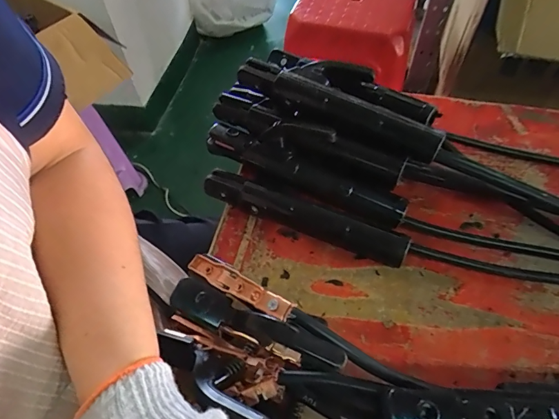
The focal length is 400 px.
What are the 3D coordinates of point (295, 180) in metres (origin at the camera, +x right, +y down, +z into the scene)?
(0.015, -0.027, 0.376)

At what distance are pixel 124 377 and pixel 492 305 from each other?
280mm

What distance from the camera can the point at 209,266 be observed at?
0.311 m

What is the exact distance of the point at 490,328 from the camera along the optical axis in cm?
31.9

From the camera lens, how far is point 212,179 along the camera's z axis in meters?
0.384

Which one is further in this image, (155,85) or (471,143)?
(155,85)

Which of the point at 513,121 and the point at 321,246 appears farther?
the point at 513,121

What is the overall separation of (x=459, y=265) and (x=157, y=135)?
1373 millimetres

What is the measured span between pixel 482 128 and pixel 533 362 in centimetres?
24.3

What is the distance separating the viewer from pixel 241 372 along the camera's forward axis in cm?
27.8

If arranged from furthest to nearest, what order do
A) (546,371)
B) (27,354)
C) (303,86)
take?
(303,86)
(546,371)
(27,354)

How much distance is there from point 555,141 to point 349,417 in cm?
37.5

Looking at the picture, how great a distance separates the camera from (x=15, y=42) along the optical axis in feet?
0.801

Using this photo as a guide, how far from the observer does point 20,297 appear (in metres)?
0.219

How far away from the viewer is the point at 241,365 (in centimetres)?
28.2

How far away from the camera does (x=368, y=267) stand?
13.85 inches

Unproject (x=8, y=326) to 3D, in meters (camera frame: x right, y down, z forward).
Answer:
(-0.150, 0.065, 0.221)

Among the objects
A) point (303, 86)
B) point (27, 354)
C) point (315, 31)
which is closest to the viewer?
point (27, 354)

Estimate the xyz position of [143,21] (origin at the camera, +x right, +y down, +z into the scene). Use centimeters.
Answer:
(-44.6, -61.9, 131.0)

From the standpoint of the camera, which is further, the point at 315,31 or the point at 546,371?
the point at 315,31

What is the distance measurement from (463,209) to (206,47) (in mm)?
1692

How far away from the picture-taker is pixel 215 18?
1790 mm

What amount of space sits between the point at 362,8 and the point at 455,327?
923 millimetres
